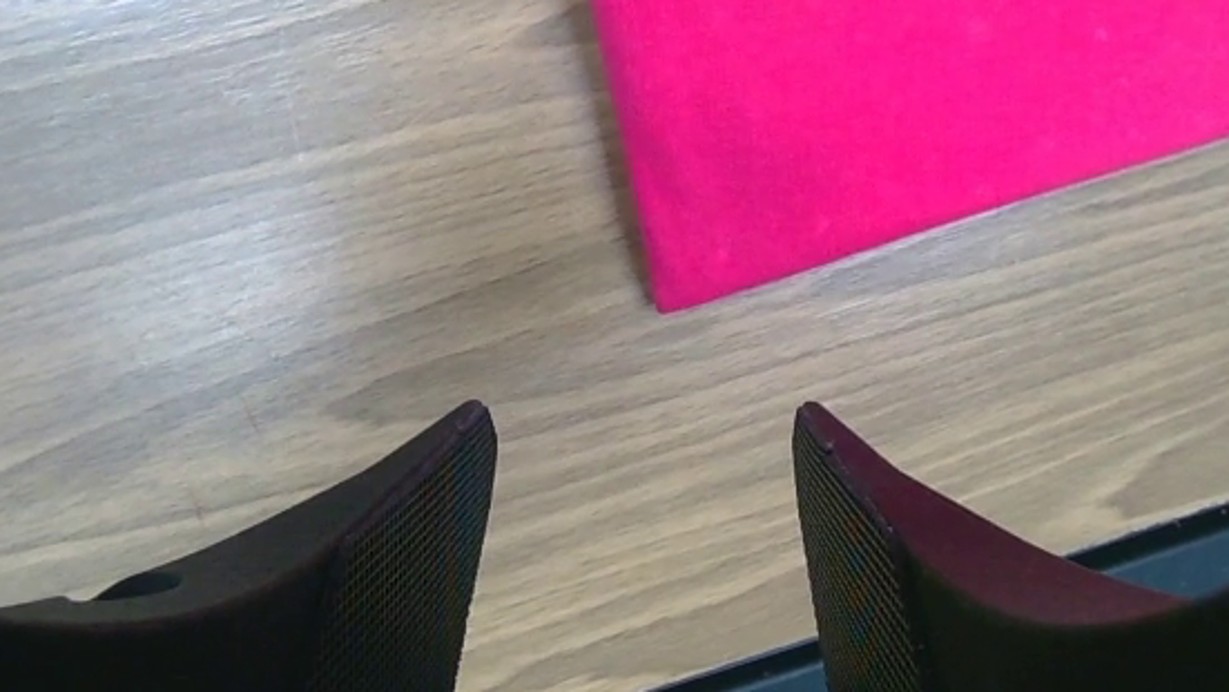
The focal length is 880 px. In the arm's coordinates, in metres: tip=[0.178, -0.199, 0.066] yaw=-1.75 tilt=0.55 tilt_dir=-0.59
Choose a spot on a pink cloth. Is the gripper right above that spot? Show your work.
Pink cloth: pixel (904, 1)
Going straight down, the gripper lands at: (589, 311)
Gap right in the picture: about 0.068 m
Gap up in the picture: about 0.066 m
Picture right, in the arm's axes = (cos(yaw), sin(yaw)) = (cos(-1.75), sin(-1.75)) = (-0.178, -0.984)
Picture up, in the arm's axes = (-sin(yaw), cos(yaw)) = (0.984, -0.178)
Move = gap right * picture right + gap up * picture up = 0.068 * (-0.178, -0.984) + 0.066 * (0.984, -0.178) = (0.053, -0.079) m
Goal = tip + move = (0.178, -0.199) + (0.053, -0.079) = (0.231, -0.278) m
Distance to move = sqrt(0.053^2 + (-0.079)^2) = 0.095 m
Lined up (within 0.02 m)? 0.095 >= 0.02, so no
